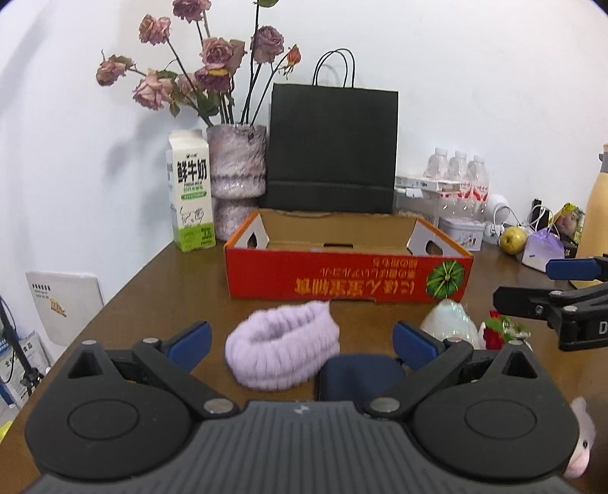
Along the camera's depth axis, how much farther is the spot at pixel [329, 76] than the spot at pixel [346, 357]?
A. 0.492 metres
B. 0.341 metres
B.
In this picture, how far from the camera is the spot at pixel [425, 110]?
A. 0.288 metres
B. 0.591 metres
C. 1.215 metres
B.
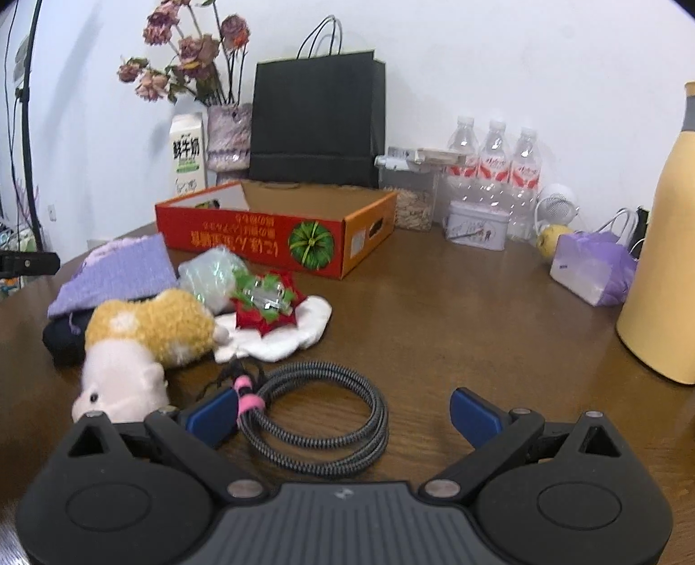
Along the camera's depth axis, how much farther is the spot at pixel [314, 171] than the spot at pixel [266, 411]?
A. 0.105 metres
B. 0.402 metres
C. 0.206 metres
B.
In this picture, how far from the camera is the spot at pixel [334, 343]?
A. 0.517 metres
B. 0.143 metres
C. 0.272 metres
C.
